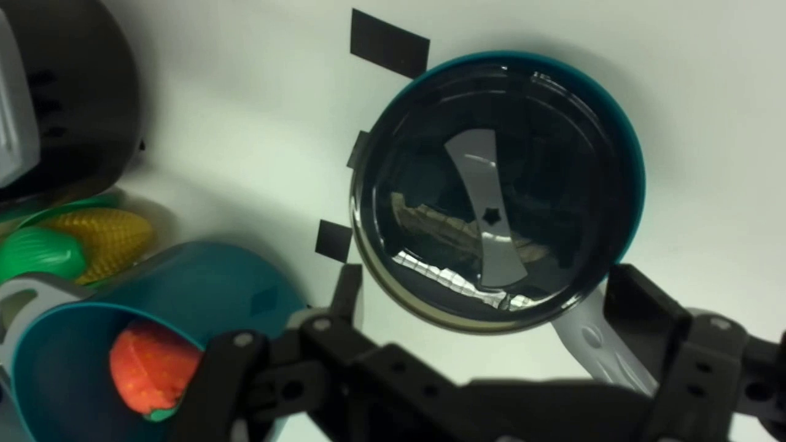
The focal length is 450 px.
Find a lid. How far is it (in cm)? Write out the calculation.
Pixel: (498, 180)
Opposite edges: (405, 306), (587, 77)
Size in the image = √((587 − 405)² + (306 − 77)²) = 293 px
True size ≈ 11.6 cm
Distance from the camera = focal length × true size ÷ size in the image = 450 × 11.6 ÷ 293 = 17.8 cm
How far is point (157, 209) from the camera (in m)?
0.25
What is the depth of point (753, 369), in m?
0.11
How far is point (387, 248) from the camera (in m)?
0.20
